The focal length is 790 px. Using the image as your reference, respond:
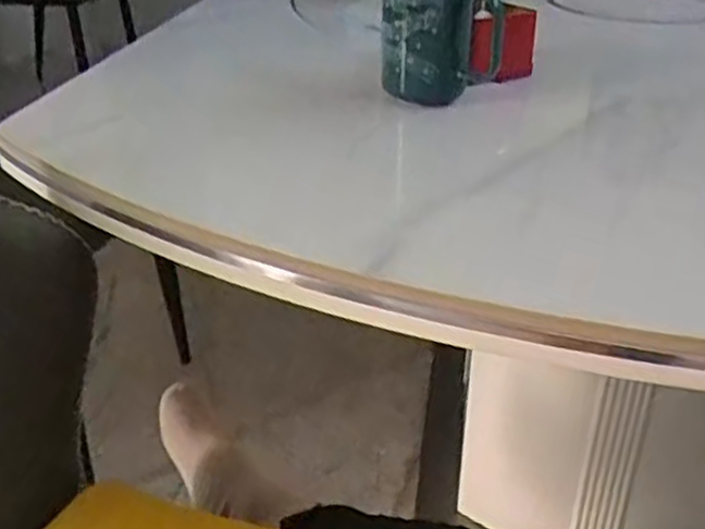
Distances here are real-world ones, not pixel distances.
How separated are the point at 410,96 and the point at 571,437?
2.211ft

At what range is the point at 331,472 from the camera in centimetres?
151.8

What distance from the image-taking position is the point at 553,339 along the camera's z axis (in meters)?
0.422

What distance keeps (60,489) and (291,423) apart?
90.4 centimetres

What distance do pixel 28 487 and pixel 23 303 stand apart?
14.5cm

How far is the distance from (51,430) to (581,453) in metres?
0.834

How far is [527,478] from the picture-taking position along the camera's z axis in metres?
1.235

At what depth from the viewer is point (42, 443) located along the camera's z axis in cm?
62.1

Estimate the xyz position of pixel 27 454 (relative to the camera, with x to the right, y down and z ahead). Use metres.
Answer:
(-0.247, 0.146, 0.619)

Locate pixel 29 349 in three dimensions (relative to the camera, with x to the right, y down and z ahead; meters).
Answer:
(-0.238, 0.064, 0.605)

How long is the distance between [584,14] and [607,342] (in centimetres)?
82.0

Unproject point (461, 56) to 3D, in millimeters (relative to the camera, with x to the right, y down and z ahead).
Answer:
(97, -184, 701)

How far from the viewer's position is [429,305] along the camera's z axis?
44.4 centimetres

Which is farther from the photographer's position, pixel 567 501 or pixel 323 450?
pixel 323 450

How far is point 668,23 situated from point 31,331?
3.014 ft

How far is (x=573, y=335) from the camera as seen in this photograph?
1.371ft

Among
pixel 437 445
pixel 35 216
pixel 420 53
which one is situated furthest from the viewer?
pixel 437 445

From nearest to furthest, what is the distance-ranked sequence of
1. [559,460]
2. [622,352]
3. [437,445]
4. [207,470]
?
[622,352]
[207,470]
[559,460]
[437,445]

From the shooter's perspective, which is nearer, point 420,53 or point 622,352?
point 622,352

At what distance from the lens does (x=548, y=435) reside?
3.874 ft

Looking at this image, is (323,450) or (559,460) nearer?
(559,460)

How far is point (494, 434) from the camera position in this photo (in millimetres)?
1204

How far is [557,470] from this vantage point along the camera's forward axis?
121.7cm
